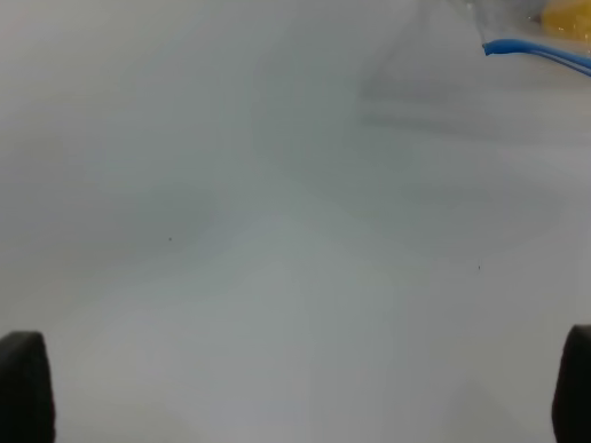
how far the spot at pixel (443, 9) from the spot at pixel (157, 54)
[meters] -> 0.236
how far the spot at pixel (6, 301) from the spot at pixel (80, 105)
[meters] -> 0.155
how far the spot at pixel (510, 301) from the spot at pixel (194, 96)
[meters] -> 0.258
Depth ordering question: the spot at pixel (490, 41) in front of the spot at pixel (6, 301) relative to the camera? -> no
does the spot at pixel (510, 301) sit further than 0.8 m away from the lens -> no
